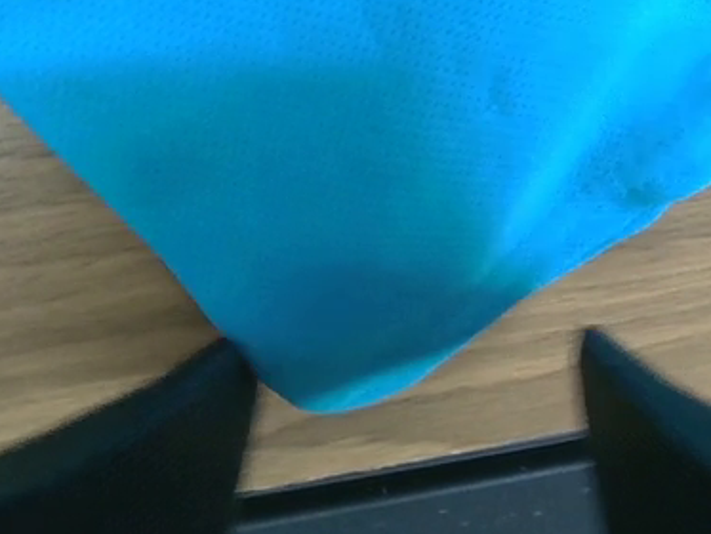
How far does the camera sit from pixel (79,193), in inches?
5.1 inches

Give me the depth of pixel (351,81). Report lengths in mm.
122 millimetres

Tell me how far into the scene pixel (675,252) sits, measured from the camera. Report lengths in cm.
16.0 centimetres

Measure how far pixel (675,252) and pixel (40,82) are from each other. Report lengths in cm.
12.8 centimetres

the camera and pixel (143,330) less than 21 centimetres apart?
yes

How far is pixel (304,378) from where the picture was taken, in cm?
15.4 centimetres

